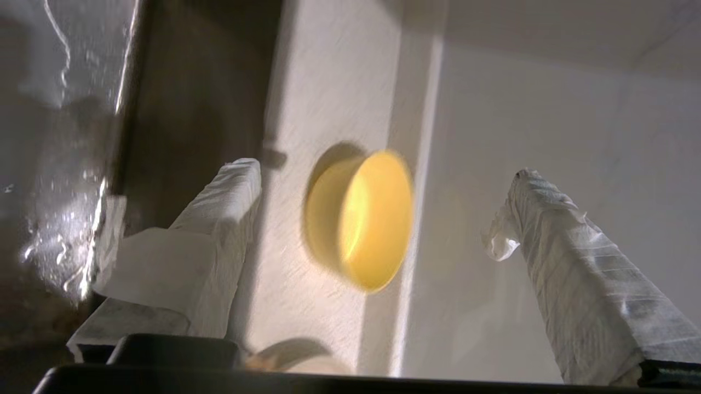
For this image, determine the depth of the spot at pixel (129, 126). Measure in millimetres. From where the picture was taken, the spot at pixel (129, 126) is about 380mm away.
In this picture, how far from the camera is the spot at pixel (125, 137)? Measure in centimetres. From where the picture was taken, the spot at pixel (125, 137) is about 38.0cm away.
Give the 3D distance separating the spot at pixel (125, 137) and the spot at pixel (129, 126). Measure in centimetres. As the crow flies, the spot at pixel (125, 137) to the spot at pixel (129, 126) is 1.3cm.
